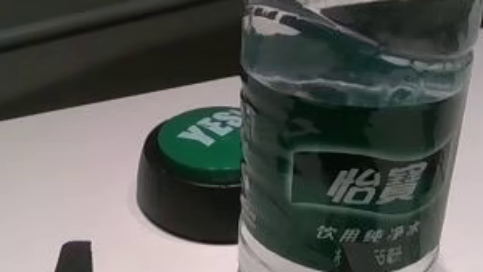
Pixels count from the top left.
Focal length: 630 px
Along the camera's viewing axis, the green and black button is 0.29 meters out.
